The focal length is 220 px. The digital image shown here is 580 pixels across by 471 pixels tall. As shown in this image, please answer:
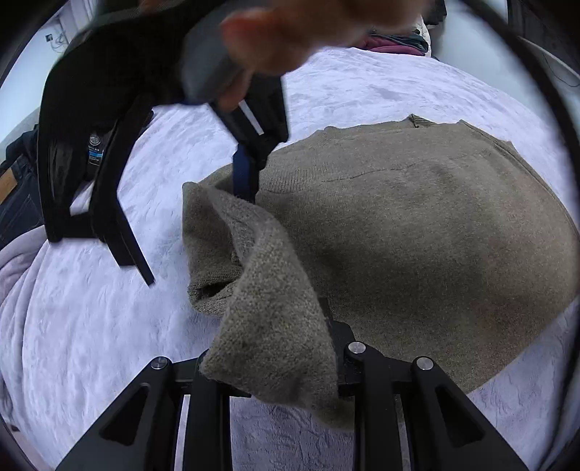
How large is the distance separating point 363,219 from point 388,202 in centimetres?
3.4

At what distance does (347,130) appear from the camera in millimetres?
252

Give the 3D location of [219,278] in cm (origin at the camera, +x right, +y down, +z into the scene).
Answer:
(-4.5, 2.0, 13.5)

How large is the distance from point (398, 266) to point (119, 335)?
0.261 m

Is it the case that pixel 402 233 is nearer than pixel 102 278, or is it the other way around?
pixel 402 233

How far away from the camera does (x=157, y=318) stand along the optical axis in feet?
0.557

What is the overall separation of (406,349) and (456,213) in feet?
0.414

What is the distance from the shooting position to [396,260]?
146 mm

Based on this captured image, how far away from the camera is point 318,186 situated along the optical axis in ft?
0.621

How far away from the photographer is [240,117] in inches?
4.37

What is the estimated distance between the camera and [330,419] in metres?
0.100

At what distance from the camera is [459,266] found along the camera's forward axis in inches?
5.29

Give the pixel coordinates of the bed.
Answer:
(91, 326)

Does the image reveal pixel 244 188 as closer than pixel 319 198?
Yes

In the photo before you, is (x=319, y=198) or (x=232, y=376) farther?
(x=319, y=198)

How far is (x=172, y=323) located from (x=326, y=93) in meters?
0.429

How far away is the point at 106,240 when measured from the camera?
79 mm

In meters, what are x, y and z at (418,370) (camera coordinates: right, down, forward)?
(0.045, 0.043, 0.061)
